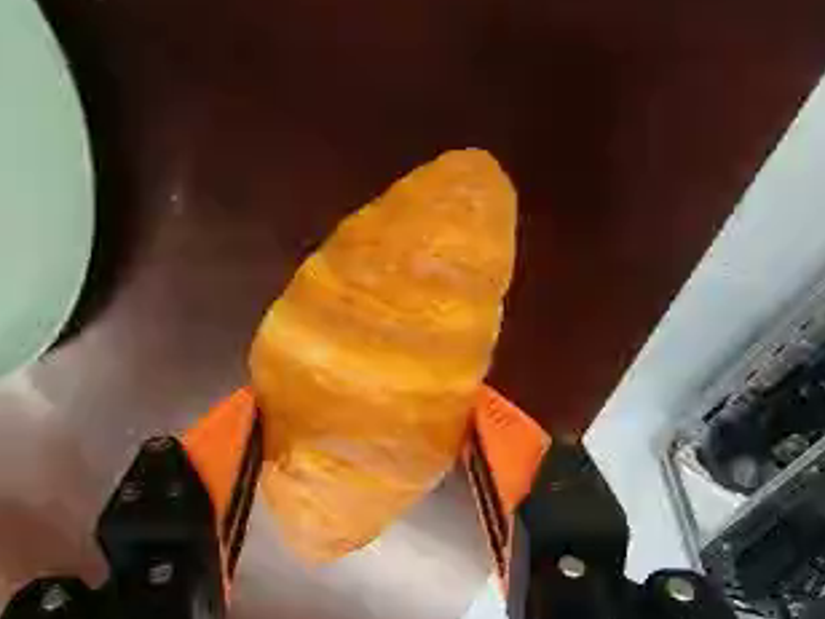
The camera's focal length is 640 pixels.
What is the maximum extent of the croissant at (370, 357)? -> Roughly 12.4 cm.
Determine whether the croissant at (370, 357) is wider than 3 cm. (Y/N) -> Y.
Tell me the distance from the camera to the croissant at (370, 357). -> Roughly 16.2 cm.
